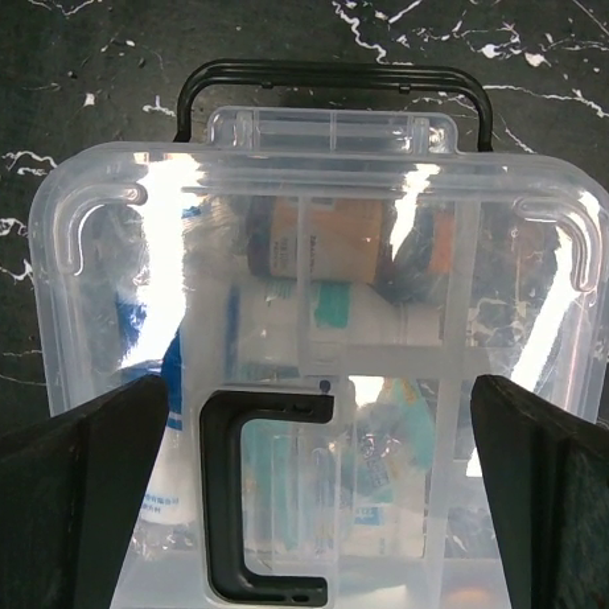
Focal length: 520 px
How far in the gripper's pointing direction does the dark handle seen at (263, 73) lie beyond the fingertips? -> About 17.2 centimetres
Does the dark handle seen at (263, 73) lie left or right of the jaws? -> Left
